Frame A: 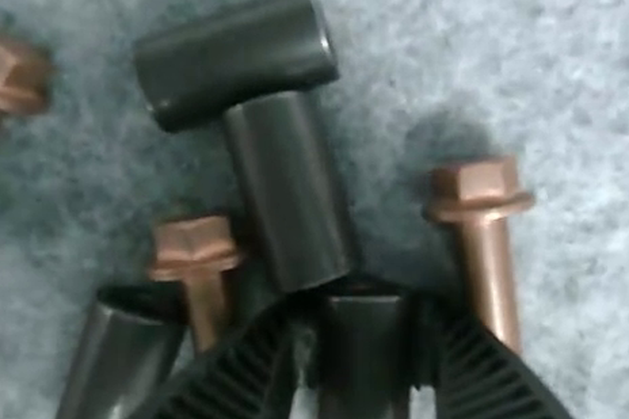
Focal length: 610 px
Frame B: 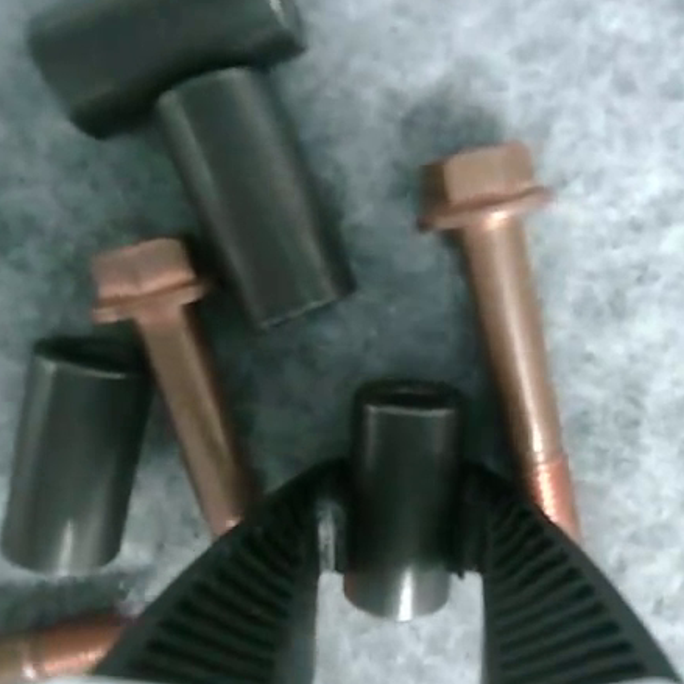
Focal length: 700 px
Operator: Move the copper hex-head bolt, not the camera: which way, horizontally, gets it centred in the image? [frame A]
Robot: left
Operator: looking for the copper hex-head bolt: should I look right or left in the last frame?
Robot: right
